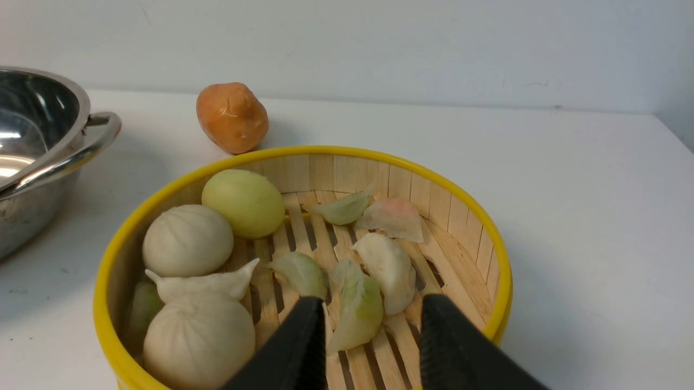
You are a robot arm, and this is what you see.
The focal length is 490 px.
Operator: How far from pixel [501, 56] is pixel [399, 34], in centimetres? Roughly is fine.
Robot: About 11 cm
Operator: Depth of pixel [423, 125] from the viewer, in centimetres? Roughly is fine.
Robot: About 53 cm
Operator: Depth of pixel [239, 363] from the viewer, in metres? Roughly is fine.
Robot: About 0.23 m
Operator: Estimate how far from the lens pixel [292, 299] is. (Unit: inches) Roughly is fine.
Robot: About 11 in
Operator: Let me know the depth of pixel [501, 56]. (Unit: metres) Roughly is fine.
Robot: About 0.54 m
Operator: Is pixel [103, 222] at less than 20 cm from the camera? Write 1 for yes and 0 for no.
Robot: 0
